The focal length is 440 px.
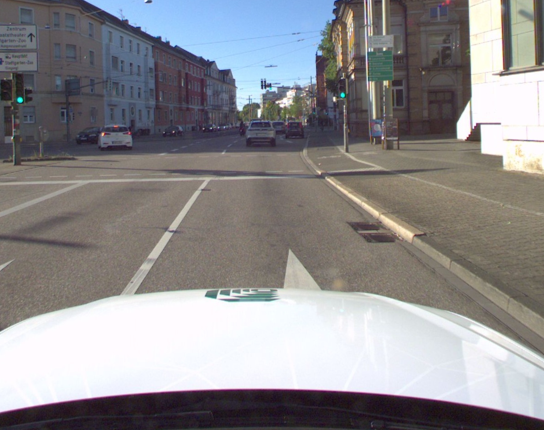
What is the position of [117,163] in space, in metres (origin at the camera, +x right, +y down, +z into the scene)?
(-5.63, -1.81, 15.61)

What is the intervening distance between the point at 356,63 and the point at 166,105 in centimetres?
5138

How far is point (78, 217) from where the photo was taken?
23.1 feet

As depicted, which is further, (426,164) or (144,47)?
(144,47)

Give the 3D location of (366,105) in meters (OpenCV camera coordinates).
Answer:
(7.05, -8.10, 32.91)

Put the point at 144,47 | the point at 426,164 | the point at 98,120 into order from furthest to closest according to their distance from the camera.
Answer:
the point at 144,47 > the point at 98,120 > the point at 426,164

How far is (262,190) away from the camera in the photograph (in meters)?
9.83

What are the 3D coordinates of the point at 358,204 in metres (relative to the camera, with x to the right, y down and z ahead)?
(1.56, -0.24, 8.47)

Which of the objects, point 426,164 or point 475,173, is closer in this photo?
point 475,173

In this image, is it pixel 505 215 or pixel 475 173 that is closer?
pixel 505 215

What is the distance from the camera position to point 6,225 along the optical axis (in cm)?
643

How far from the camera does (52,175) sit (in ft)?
40.5

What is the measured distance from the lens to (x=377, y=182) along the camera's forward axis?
10.2 meters

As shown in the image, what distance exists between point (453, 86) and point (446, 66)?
1525mm

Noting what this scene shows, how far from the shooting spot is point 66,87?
141 ft

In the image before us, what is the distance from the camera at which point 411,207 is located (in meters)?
7.51

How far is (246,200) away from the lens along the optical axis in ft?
28.3

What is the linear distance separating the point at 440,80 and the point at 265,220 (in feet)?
95.1

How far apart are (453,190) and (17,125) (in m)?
45.3

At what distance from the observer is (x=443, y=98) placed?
3227cm

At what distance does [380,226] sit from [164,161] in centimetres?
1122

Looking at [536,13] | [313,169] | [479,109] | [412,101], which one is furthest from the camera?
[412,101]

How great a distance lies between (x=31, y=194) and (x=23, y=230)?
3.24 metres
